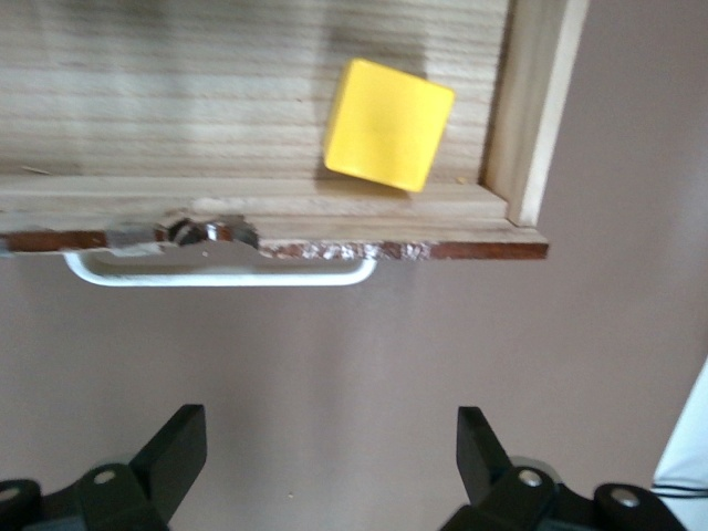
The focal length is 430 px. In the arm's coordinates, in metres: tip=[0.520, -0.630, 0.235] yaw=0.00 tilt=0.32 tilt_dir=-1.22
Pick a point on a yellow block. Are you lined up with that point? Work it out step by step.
Yellow block: pixel (389, 115)
Going straight down, the gripper lands at: (315, 239)
Gap right in the picture ≈ 0.036 m
Gap up in the picture ≈ 0.111 m
Picture right, in the arm's axes = (cos(yaw), sin(yaw)) = (cos(0.00), sin(0.00)) = (1.000, 0.000)
Picture up, in the arm's axes = (-sin(yaw), cos(yaw)) = (0.000, 1.000)
Move = gap right × picture right + gap up × picture up = 0.036 × (1.000, 0.000) + 0.111 × (0.000, 1.000) = (0.036, 0.111) m
Goal = tip + move = (0.520, -0.630) + (0.036, 0.111) = (0.556, -0.519) m
Length of the move = √(0.036² + 0.111²) = 0.117 m
Lined up (within 0.02 m)? 0.117 ≥ 0.02, so no
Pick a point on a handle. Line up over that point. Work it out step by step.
Handle: pixel (330, 273)
Going straight down, the gripper lands at: (315, 239)
Gap right in the picture ≈ 0.006 m
Gap up in the picture ≈ 0.025 m (measured parallel to the ground, though from here the point appears below the landing spot)
Picture right, in the arm's axes = (cos(yaw), sin(yaw)) = (cos(0.00), sin(0.00)) = (1.000, 0.000)
Picture up, in the arm's axes = (-sin(yaw), cos(yaw)) = (0.000, 1.000)
Move = gap right × picture right + gap up × picture up = 0.006 × (1.000, 0.000) + 0.025 × (0.000, 1.000) = (0.006, 0.025) m
Goal = tip + move = (0.520, -0.630) + (0.006, 0.025) = (0.526, -0.605) m
Length of the move = √(0.006² + 0.025²) = 0.026 m
Already lined up (within 0.02 m)? 0.026 ≥ 0.02, so no
